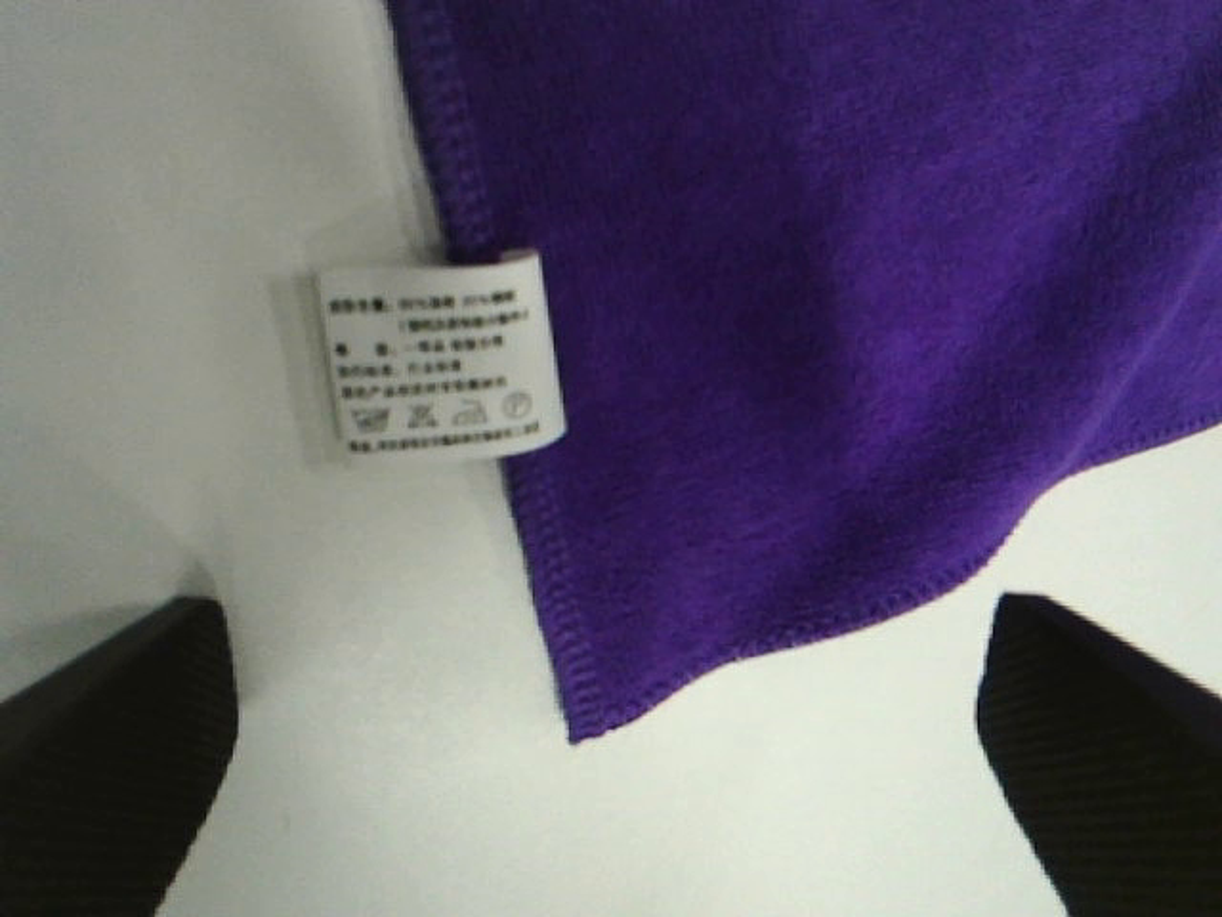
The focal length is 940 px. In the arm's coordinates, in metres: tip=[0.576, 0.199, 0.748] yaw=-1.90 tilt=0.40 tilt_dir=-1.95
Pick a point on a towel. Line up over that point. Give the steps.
Towel: pixel (884, 256)
Going straight down, the gripper lands at: (552, 586)
Offset right in the picture ≈ 0.053 m
Offset up in the picture ≈ 0.045 m
Picture right, in the arm's axes = (cos(yaw), sin(yaw)) = (cos(-1.90), sin(-1.90)) = (-0.323, -0.946)
Picture up, in the arm's axes = (-sin(yaw), cos(yaw)) = (0.946, -0.323)
Move = offset right × picture right + offset up × picture up = 0.053 × (-0.323, -0.946) + 0.045 × (0.946, -0.323) = (0.025, -0.065) m
Target = tip + move = (0.576, 0.199) + (0.025, -0.065) = (0.601, 0.134) m
Length of the move = √(0.025² + (-0.065)²) = 0.070 m
Lined up already (within 0.02 m)? 0.070 ≥ 0.02, so no
